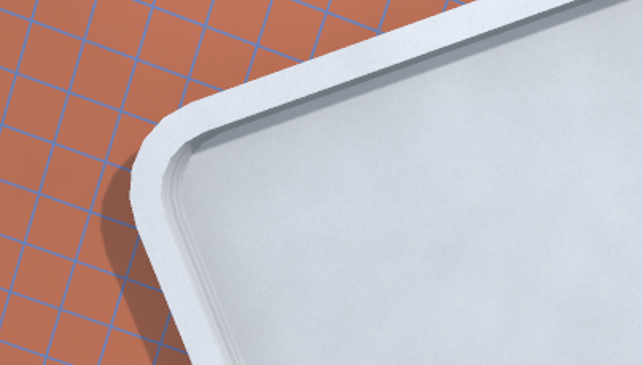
depth diff the point at (217, 53) - the point at (596, 48): 0.9 inches
the point at (263, 144) depth (from camera): 6.2 inches
measured depth of the tray at (556, 239): 5.7 inches
the tray at (556, 239) ↔ the point at (596, 48) distance: 1.8 inches
the point at (519, 64) camera depth: 5.6 inches
